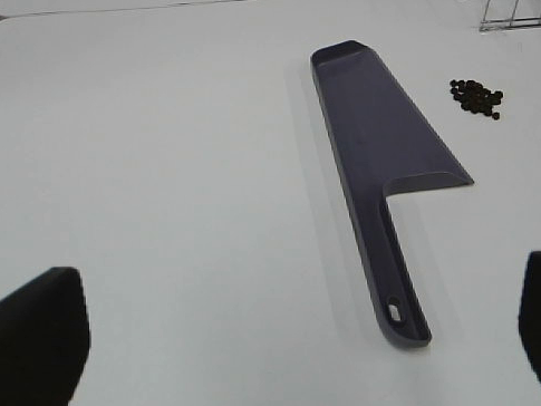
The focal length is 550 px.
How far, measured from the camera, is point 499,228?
1.425 feet

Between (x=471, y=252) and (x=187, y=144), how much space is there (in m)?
0.260

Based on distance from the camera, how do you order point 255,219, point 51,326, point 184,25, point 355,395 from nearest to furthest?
point 51,326 → point 355,395 → point 255,219 → point 184,25

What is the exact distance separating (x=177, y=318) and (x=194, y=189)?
0.116 meters

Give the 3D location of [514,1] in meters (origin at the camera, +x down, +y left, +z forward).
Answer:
(-0.239, -0.291, 0.629)

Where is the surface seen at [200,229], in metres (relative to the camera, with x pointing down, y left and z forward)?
(0.020, 0.056, 0.445)

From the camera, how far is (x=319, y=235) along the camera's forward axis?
1.437ft

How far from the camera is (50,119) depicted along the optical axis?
53.0 cm

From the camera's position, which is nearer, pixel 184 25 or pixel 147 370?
pixel 147 370

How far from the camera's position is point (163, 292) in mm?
413

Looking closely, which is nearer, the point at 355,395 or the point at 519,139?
the point at 355,395

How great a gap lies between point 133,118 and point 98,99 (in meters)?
0.047

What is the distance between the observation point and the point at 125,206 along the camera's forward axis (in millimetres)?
462

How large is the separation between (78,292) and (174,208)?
34.1cm

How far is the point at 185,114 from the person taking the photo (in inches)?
20.80

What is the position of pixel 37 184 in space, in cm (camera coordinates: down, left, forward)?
(-1.6, 19.7, 48.1)

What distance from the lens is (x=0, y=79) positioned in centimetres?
56.9

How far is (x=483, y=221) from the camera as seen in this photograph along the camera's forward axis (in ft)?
1.440

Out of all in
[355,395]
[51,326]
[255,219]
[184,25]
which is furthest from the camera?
[184,25]

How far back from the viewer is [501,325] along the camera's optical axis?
1.262ft

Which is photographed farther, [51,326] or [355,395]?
[355,395]

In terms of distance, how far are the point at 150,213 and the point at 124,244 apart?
0.109 feet

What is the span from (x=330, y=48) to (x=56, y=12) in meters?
0.325
